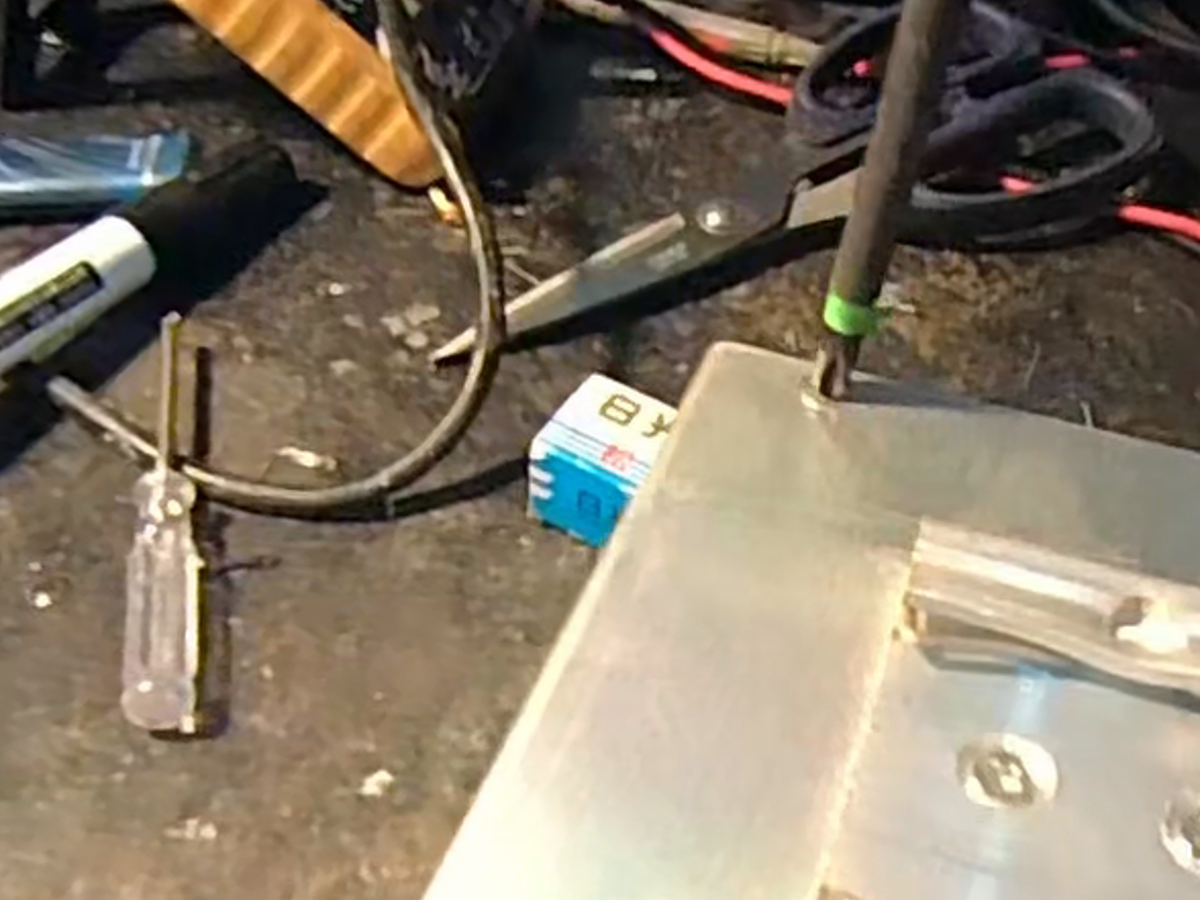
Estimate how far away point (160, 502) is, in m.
0.23
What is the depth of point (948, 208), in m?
0.29
